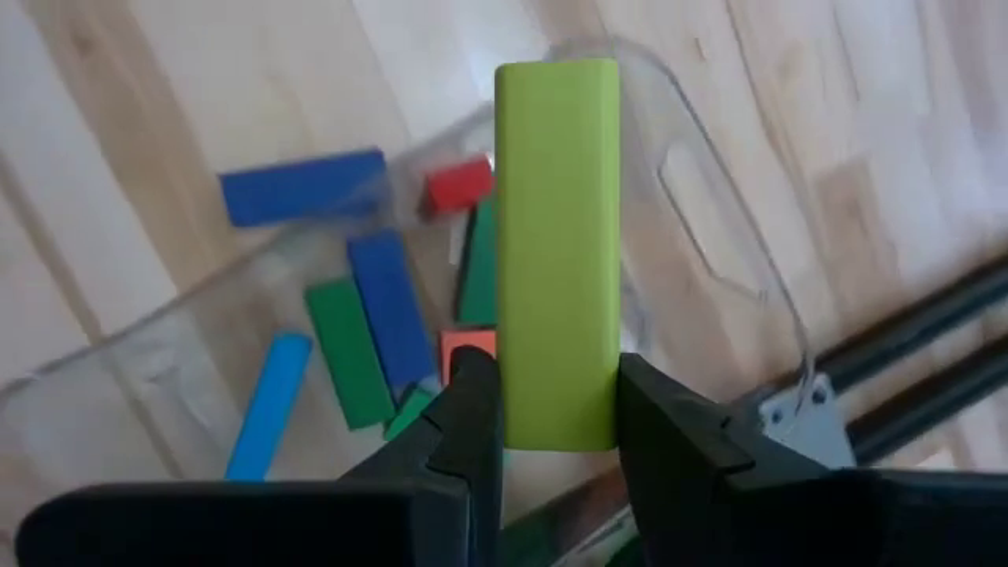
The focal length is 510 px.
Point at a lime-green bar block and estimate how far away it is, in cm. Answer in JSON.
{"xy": [558, 96], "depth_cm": 9.5}
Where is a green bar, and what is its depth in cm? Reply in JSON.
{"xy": [340, 331], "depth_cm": 24.6}
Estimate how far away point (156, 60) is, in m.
0.235
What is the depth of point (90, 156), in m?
0.233
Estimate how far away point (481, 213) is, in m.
0.258
